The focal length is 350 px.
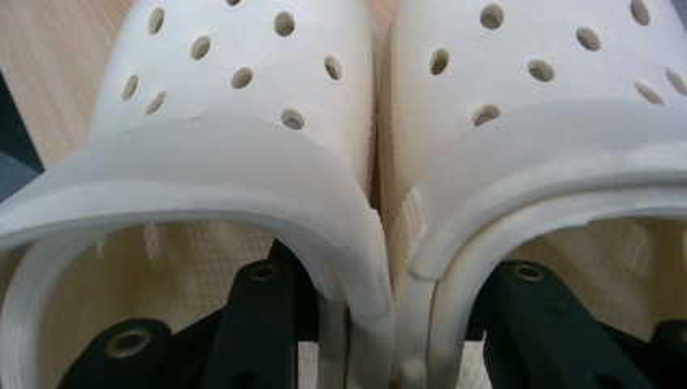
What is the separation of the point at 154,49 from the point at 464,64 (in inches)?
3.35

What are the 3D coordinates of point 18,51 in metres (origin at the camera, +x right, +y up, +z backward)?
(-0.208, 0.092, -0.225)

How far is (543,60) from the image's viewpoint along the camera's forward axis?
0.273 feet

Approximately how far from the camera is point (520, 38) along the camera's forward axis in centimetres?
8.7

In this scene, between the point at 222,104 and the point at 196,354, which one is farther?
the point at 222,104

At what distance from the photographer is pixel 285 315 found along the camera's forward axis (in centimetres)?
6.0

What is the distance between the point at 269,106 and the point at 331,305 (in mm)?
48

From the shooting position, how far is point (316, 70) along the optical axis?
94mm

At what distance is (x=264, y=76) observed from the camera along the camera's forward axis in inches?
3.49

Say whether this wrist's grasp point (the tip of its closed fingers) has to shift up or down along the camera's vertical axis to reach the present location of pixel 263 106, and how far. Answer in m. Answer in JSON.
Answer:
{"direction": "up", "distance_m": 0.028}

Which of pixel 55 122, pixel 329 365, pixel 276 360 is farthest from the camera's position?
pixel 55 122

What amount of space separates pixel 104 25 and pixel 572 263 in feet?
0.952

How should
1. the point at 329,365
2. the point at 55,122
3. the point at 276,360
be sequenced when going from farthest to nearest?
the point at 55,122, the point at 329,365, the point at 276,360

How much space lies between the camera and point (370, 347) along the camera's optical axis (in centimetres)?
7.1

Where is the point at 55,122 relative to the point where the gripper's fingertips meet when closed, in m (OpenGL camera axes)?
(-0.181, 0.050, -0.098)

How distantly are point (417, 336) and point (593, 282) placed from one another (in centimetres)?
9.0

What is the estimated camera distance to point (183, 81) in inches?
3.56

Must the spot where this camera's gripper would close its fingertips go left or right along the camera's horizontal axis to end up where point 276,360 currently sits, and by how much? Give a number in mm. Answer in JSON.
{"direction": "left", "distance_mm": 18}

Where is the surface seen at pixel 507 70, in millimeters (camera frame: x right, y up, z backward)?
(40, 30, -84)

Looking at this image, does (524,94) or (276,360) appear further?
(524,94)

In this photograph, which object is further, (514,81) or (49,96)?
(49,96)

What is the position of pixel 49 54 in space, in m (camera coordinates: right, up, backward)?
(-0.187, 0.089, -0.223)

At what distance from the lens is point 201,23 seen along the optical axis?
0.099 metres

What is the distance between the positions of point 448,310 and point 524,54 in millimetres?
63

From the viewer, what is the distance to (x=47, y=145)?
0.678ft

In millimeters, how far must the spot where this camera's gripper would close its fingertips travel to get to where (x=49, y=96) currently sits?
225

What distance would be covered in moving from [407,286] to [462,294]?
0.011 meters
